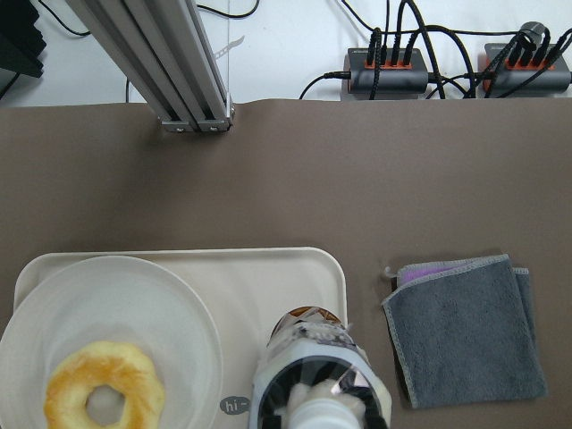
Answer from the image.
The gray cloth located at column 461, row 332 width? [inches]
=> 5 in
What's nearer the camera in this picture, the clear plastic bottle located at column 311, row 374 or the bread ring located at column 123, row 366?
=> the clear plastic bottle
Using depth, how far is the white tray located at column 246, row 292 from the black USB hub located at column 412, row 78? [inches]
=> 13 in
